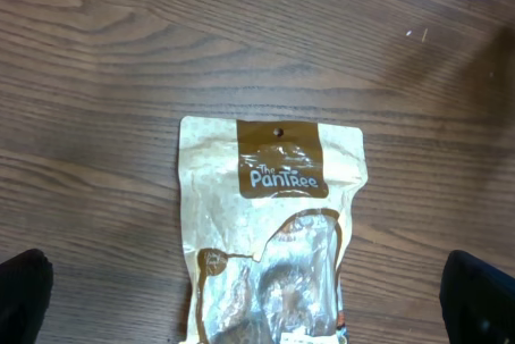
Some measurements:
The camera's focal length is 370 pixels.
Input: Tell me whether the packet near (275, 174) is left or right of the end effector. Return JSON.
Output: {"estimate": "right"}
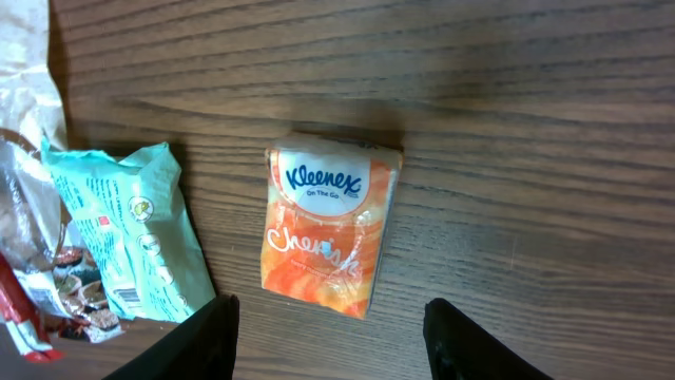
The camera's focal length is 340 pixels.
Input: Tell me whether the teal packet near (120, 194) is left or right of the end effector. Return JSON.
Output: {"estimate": "left"}
